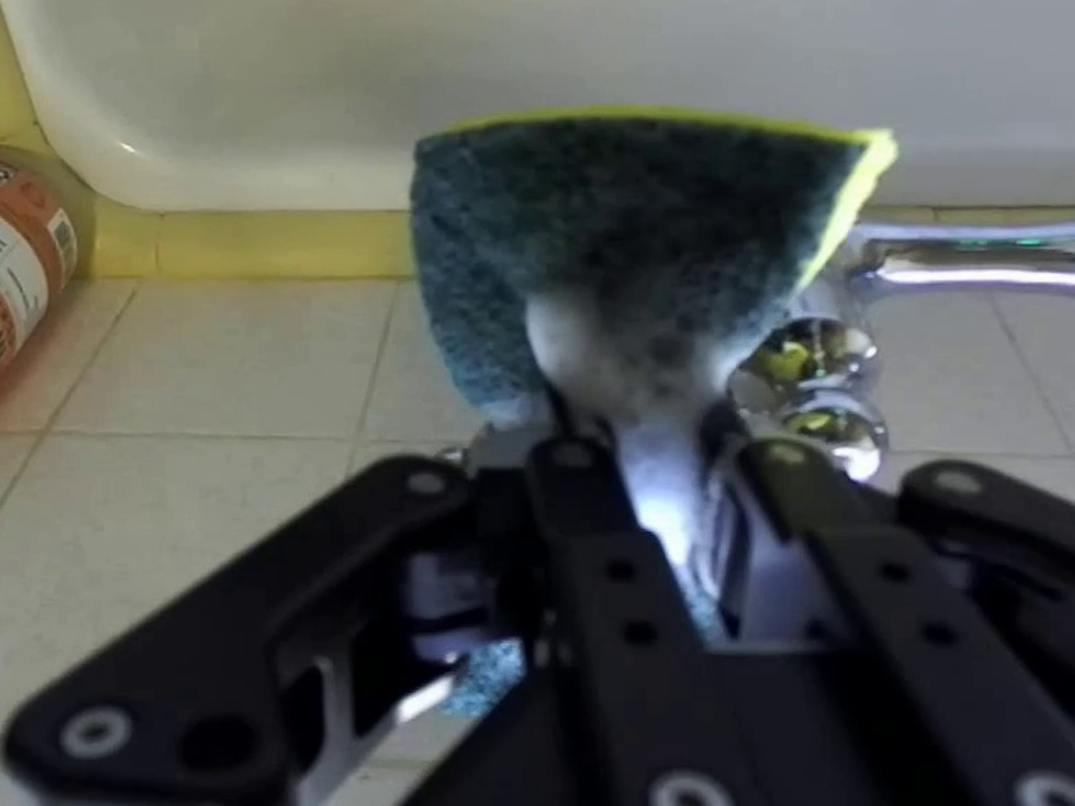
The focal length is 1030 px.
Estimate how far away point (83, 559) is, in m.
0.303
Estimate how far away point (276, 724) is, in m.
0.086
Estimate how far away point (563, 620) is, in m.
0.091
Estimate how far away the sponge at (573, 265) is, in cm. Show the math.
Actual size ≈ 5.4 cm
Edges: (412, 192), (753, 348)
Size in the image = √((753 − 412)² + (348 − 192)²) = 375 px
Distance from the camera = focal length × actual size / size in the image = 1030 × 5.4 / 375 = 14.8 cm
